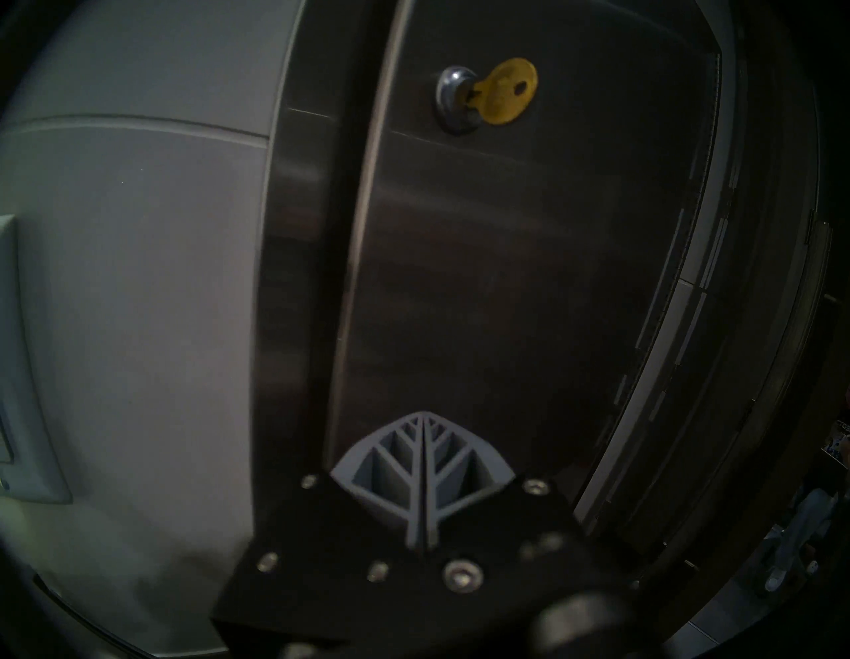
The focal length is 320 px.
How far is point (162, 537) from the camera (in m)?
0.13
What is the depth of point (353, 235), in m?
0.13
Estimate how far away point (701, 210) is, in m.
0.33
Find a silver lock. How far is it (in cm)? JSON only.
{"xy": [454, 100], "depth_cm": 12.1}
